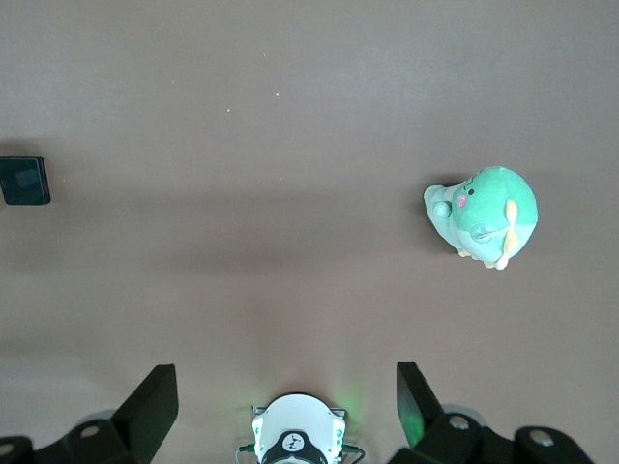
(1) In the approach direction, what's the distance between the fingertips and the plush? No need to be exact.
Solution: 304 millimeters
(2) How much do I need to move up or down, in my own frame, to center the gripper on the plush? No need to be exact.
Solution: up: 48 millimeters
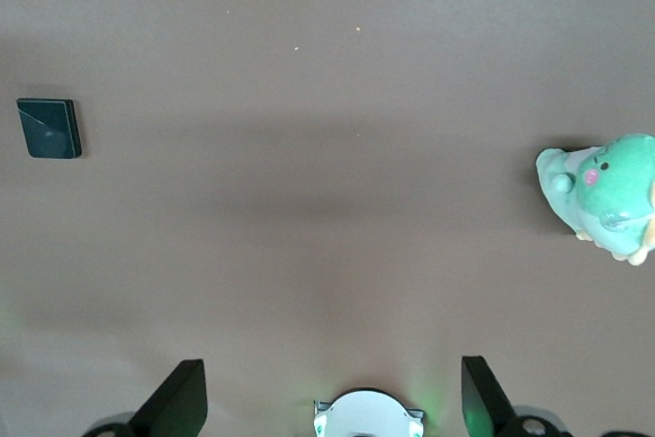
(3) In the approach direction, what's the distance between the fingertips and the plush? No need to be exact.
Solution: 261 millimeters
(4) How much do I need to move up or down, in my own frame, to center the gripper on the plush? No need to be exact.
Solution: up: 43 millimeters
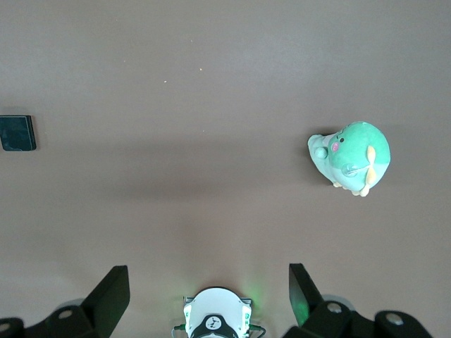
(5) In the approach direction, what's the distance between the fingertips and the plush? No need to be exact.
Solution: 306 millimeters
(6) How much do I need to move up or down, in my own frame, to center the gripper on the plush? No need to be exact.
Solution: up: 47 millimeters
